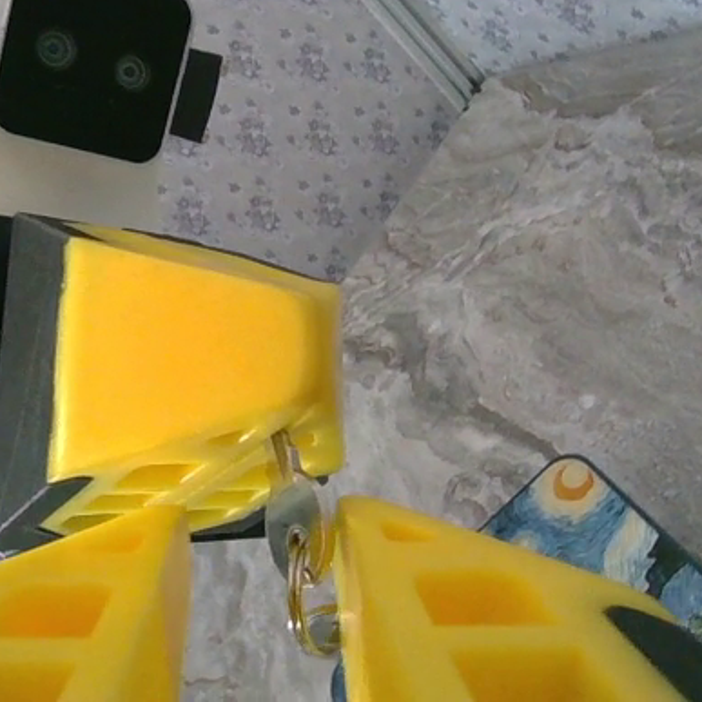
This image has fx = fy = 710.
(1) whats the distance to the small silver key @ 292,517 from the gripper fingers
Solution: 0.2 in.
